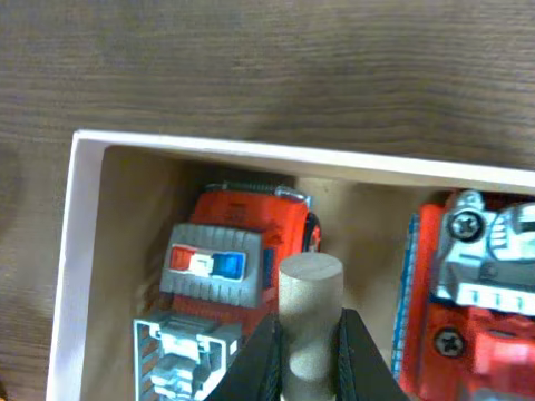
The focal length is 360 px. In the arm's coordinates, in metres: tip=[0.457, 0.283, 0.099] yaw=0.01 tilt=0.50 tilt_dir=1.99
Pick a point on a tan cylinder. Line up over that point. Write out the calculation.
Tan cylinder: at (310, 271)
Where the gripper would land: (298, 331)
Error right in the image ≈ 0.005 m
Error up in the image ≈ 0.017 m
Image right, in the arm's axes = (cos(yaw), sin(yaw)) = (cos(0.01), sin(0.01)) = (1.000, 0.010)
Image up, in the arm's axes = (-sin(yaw), cos(yaw)) = (-0.010, 1.000)
Move = error right × image right + error up × image up = 0.005 × (1.000, 0.010) + 0.017 × (-0.010, 1.000) = (0.005, 0.017) m
Goal = tip + move = (0.457, 0.283) + (0.005, 0.017) = (0.462, 0.300) m
Length of the move = √(0.005² + 0.017²) = 0.018 m
Lined up before moving (within 0.02 m)? 0.018 < 0.02, so yes
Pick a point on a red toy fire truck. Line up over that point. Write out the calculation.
Red toy fire truck: at (506, 284)
Where the gripper would land: (298, 331)
Error right in the image ≈ 0.064 m
Error up in the image ≈ 0.006 m
Image right, in the arm's axes = (cos(yaw), sin(yaw)) = (cos(0.01), sin(0.01)) = (1.000, 0.010)
Image up, in the arm's axes = (-sin(yaw), cos(yaw)) = (-0.010, 1.000)
Move = error right × image right + error up × image up = 0.064 × (1.000, 0.010) + 0.006 × (-0.010, 1.000) = (0.064, 0.007) m
Goal = tip + move = (0.457, 0.283) + (0.064, 0.007) = (0.521, 0.290) m
Length of the move = √(0.064² + 0.007²) = 0.064 m
Lined up before moving (within 0.02 m)? 0.064 ≥ 0.02, so no
